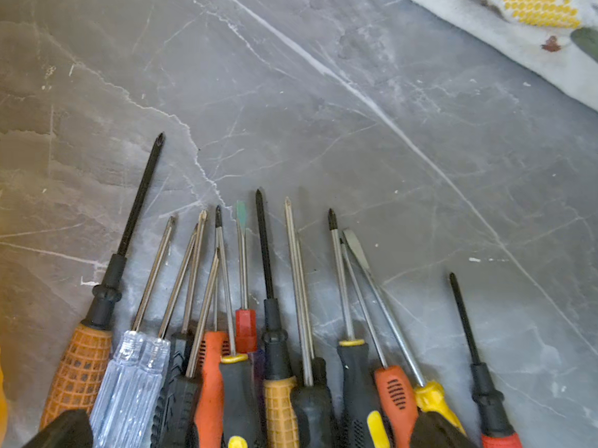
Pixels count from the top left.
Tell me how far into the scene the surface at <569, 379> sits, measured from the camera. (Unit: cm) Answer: 22 cm
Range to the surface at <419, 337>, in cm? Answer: 22 cm
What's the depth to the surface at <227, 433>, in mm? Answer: 169 mm
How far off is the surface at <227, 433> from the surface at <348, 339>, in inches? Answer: 3 in
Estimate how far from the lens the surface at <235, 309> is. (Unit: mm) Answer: 206 mm
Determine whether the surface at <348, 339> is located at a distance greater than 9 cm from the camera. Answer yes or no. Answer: yes
